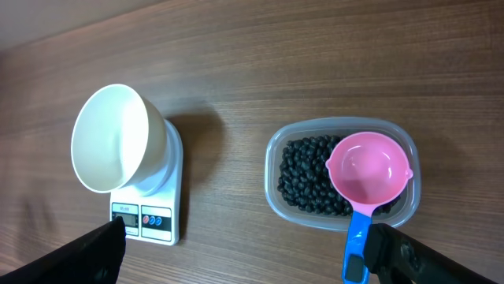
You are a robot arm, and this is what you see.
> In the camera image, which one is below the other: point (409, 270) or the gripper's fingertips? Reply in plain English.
Point (409, 270) appears below the gripper's fingertips in the camera image.
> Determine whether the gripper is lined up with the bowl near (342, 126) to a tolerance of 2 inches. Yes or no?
no
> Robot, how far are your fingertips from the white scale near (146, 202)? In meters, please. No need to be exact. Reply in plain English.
Distance from the claw tips to the white scale near (146, 202) is estimated at 0.39 meters.
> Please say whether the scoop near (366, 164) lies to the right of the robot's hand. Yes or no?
yes
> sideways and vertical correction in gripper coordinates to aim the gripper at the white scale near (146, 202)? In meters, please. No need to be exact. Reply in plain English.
To center the white scale near (146, 202) on the tool axis, the gripper moves 0.18 meters left and 0.21 meters down.
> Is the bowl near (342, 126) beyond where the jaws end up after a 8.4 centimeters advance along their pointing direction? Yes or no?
yes
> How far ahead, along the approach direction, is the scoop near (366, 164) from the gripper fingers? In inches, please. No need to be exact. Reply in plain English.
Only counting the approach direction, the scoop near (366, 164) is forward of the fingertip plane by 7 inches.
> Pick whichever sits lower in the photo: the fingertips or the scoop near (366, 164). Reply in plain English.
The fingertips are lower in the photo.
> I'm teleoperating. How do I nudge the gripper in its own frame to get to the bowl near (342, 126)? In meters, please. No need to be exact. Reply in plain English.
In the end effector's own frame, reaching the bowl near (342, 126) takes a move of 0.10 meters right, 0.03 meters down and 0.20 meters forward.
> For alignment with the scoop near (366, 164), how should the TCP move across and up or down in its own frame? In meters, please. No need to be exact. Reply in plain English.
The alignment correction needed for the scoop near (366, 164) in the gripper's frame is 0.13 meters right and 0.07 meters down.
